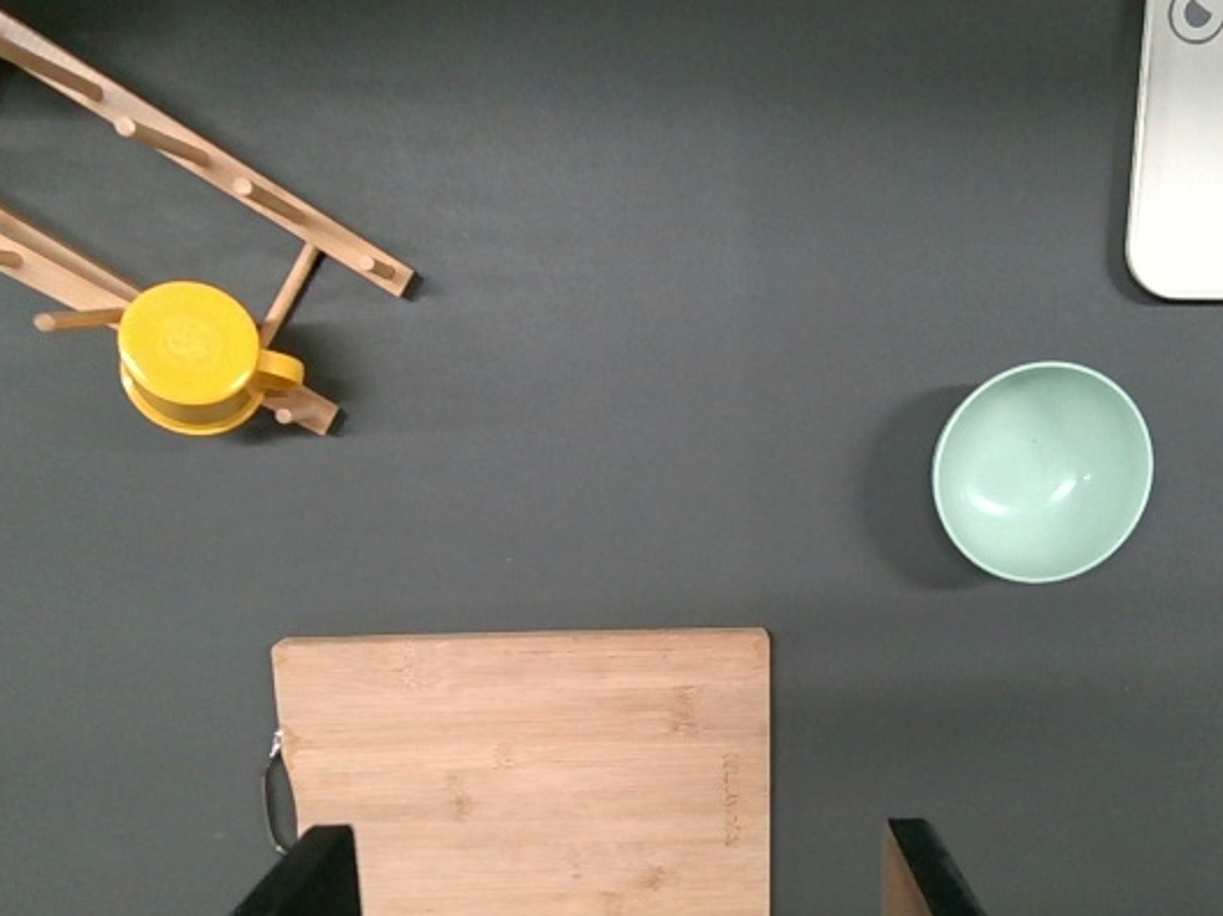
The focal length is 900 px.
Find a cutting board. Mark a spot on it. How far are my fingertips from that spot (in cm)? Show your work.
Where the fingertips would meet: at (624, 880), depth ≈ 16.4 cm
Cutting board: at (552, 796), depth ≈ 61.4 cm
Ahead = object depth - fingertip depth = 61.4 - 16.4 = 45.0 cm
Right of the fingertips ≈ -7.8 cm
Down from the fingertips ≈ 11.3 cm
Total distance = √(ahead² + right² + down²) = √(45.0² + (-7.8)² + 11.3²) = 47.0 cm
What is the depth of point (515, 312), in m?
0.571
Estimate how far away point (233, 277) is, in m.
0.563
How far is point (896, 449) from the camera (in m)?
0.592
